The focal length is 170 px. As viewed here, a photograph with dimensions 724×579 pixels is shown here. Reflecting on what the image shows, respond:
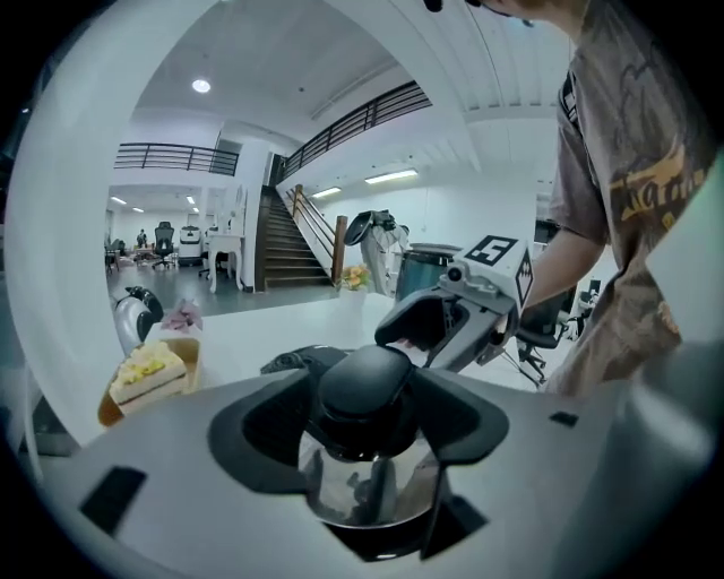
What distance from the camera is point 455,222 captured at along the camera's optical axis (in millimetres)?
2703

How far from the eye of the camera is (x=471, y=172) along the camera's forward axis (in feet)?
7.776

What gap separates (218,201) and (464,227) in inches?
252.27

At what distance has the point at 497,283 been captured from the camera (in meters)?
0.156

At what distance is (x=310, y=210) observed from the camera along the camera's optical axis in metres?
3.762

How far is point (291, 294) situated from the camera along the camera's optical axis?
7.443 feet

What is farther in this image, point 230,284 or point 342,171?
point 342,171

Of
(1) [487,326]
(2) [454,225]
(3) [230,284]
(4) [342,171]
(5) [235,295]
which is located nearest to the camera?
(1) [487,326]

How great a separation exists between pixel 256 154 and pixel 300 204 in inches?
84.32

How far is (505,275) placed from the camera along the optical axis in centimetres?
14.3

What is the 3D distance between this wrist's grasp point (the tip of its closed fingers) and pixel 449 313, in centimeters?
13.1

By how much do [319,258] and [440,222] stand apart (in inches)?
99.07

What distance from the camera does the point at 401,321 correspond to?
0.667 feet

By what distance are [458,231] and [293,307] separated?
3.088 meters

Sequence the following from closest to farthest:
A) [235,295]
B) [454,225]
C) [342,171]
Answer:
[235,295] → [454,225] → [342,171]

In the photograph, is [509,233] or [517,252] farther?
[509,233]

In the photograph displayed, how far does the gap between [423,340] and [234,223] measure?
118.07 inches

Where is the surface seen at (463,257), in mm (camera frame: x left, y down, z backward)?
(-131, -41, -200)

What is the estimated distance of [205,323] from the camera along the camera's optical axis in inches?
12.40

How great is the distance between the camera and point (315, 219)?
3.513 metres

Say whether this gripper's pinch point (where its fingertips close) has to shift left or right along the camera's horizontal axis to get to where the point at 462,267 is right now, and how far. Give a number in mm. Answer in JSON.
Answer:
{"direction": "right", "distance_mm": 112}

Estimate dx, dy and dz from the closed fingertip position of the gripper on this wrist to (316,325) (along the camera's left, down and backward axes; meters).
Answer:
(0.123, 0.039, -0.307)

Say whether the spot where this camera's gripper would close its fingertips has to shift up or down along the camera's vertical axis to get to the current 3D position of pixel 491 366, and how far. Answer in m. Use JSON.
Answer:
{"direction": "down", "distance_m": 0.121}

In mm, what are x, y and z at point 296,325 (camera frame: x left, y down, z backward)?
(161, 91, -403)

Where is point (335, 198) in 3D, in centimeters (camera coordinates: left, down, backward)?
(80.0, -275.7, -480.7)

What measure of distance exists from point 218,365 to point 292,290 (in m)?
2.373
